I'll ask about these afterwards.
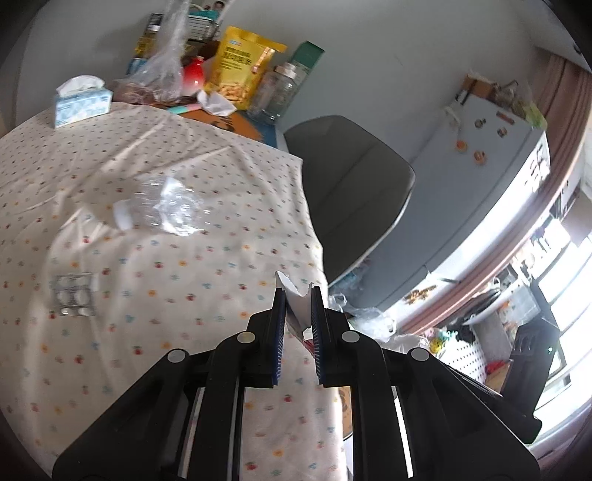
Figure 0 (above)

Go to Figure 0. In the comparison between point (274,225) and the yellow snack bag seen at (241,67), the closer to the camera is point (274,225).
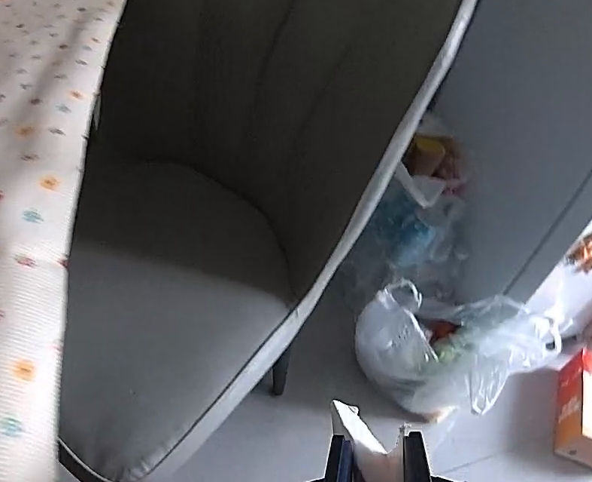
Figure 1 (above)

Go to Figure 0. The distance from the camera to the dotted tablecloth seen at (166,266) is 0.20 m.
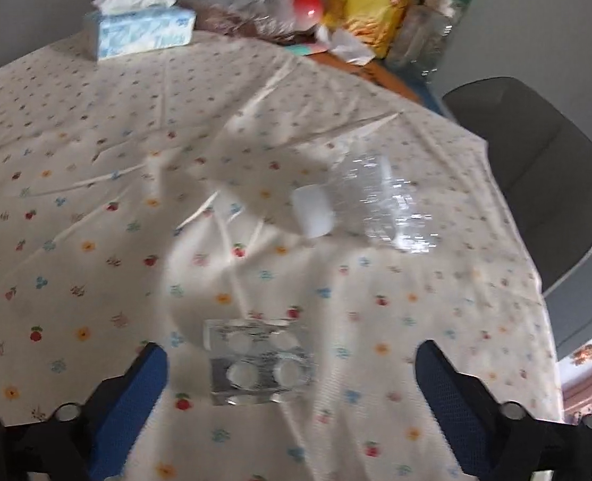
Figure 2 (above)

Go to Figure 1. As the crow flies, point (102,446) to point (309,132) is 0.40 m.
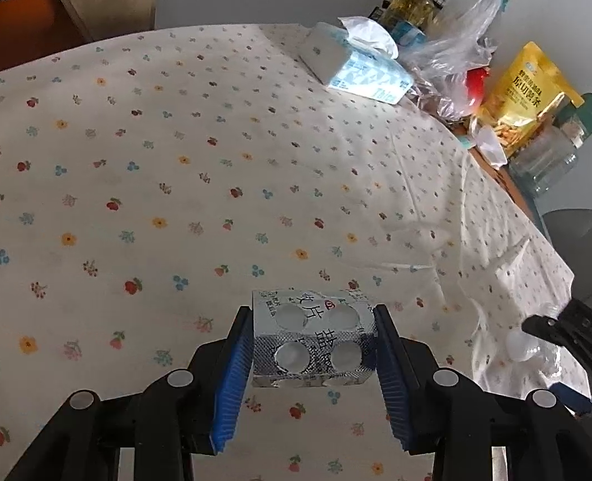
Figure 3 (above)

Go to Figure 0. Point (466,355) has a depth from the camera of 1.56 m.
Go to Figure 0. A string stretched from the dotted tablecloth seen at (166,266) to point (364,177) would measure 0.64 m.
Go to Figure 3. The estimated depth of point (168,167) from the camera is 0.18 m.
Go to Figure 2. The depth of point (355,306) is 0.18 m.
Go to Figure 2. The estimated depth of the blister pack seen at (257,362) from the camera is 0.12 m.
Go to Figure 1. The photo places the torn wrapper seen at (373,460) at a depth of 0.11 m.
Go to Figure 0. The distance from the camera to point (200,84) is 0.55 m.
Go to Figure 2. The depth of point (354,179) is 0.20 m.
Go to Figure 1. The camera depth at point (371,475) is 0.11 m.
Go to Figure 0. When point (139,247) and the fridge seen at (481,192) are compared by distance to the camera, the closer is point (139,247).
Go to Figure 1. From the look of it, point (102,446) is 0.38 m from the camera.
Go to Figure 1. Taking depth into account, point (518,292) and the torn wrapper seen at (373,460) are 0.89 m apart.
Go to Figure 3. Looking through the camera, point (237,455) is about 0.11 m away.
